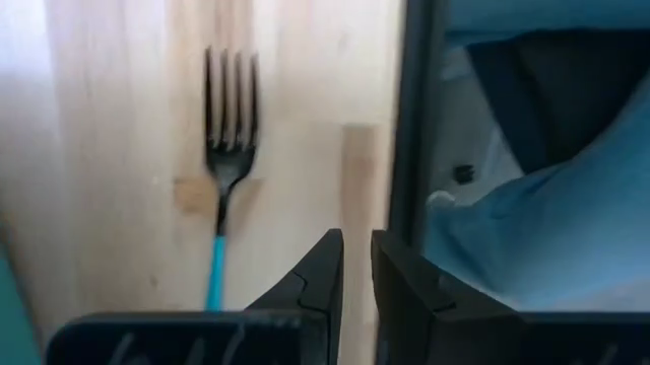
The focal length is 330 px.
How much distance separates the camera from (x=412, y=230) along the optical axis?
0.165 metres

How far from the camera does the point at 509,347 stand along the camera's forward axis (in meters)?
0.039

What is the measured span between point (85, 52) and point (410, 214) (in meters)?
0.157

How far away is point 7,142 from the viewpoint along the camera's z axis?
0.132 metres

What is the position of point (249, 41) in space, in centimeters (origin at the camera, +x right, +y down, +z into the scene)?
(-3.3, -6.1, 13.7)

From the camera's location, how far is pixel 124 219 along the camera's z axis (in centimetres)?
14.5

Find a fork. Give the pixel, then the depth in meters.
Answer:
(225, 142), 0.144 meters

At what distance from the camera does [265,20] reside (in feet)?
0.448

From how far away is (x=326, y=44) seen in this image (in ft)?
0.466

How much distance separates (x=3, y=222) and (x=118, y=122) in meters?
0.065

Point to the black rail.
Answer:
(412, 121)

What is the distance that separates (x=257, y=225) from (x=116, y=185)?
0.207 ft

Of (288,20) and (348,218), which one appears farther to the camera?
(348,218)

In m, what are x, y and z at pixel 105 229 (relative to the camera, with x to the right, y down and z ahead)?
(-0.099, 0.020, 0.144)

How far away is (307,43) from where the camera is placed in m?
0.141

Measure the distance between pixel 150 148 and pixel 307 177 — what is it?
0.069 metres

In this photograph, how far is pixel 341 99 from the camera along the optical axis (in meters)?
0.148

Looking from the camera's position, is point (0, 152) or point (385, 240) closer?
point (385, 240)
